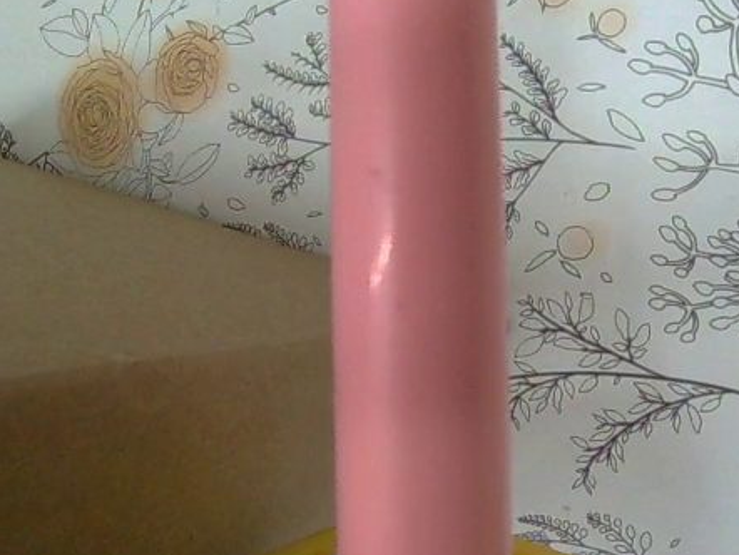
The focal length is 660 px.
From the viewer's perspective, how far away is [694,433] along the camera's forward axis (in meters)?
0.153

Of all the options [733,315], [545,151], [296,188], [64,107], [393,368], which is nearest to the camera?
[393,368]

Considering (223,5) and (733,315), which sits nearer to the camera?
(733,315)

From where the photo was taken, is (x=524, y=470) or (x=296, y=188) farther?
(x=296, y=188)

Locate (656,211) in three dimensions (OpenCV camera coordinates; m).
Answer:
(0.070, -0.016, 0.157)

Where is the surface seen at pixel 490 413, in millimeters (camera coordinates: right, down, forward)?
(9, 10, 46)

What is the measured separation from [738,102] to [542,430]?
9.3 cm

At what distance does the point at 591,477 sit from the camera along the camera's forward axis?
0.537 ft

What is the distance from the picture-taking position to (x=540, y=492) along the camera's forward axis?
169mm

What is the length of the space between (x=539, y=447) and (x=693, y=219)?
0.228 ft

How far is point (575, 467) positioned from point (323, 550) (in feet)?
0.342

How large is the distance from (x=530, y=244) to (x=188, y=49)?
13.2cm

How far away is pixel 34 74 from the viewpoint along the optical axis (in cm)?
25.4

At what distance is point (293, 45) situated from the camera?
204 mm

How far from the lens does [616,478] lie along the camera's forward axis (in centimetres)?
16.1

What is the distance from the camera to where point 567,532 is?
0.545 feet

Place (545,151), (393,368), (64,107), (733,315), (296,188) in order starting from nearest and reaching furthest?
(393,368), (733,315), (545,151), (296,188), (64,107)

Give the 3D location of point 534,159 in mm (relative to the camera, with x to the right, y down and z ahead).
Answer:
(43, -31, 171)

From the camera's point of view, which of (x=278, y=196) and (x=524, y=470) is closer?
(x=524, y=470)

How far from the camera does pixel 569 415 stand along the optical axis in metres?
0.166

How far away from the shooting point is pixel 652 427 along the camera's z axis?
0.157 m
